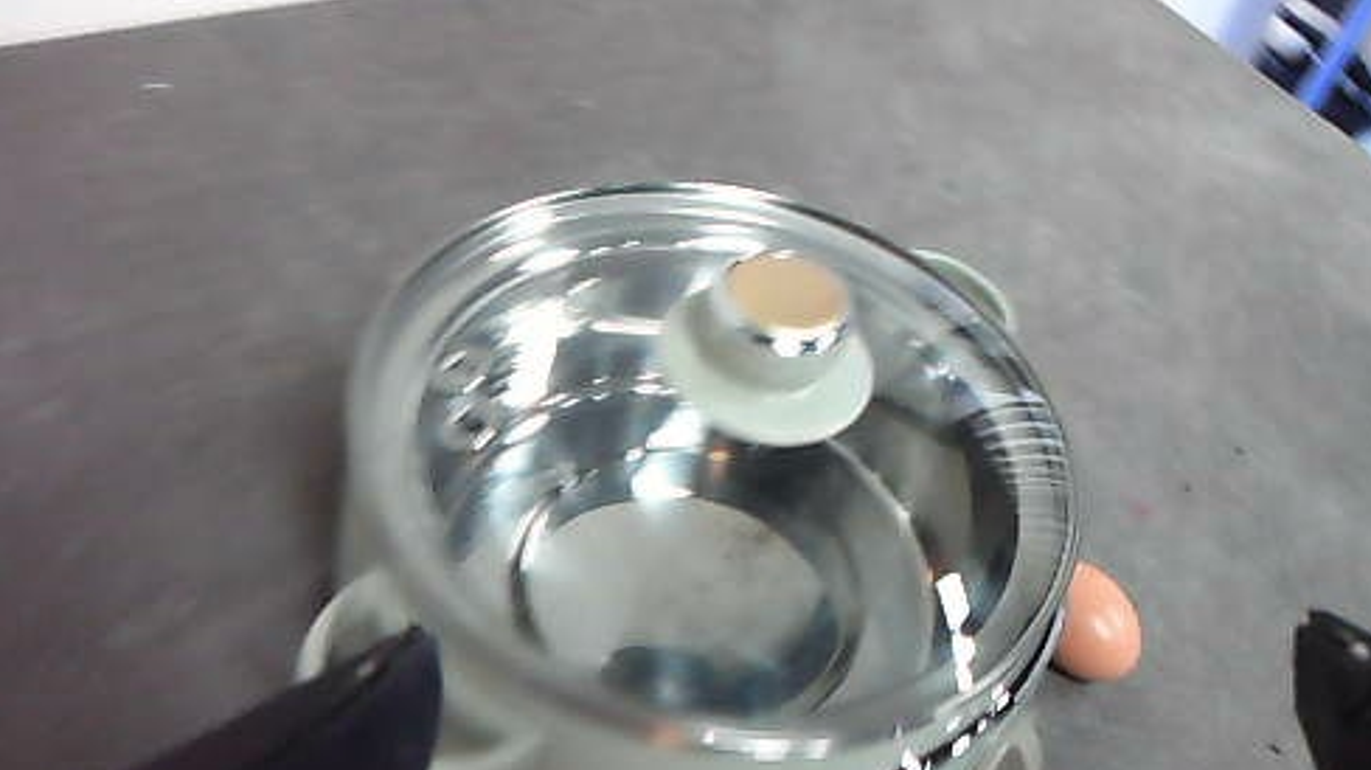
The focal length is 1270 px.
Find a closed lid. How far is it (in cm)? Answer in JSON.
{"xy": [709, 470], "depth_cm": 53.0}
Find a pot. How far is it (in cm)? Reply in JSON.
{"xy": [686, 597], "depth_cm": 50.4}
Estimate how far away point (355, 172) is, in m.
0.65
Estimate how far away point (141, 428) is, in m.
0.52
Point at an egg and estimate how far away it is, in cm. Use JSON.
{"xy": [1094, 628], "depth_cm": 54.8}
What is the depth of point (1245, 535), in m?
0.65
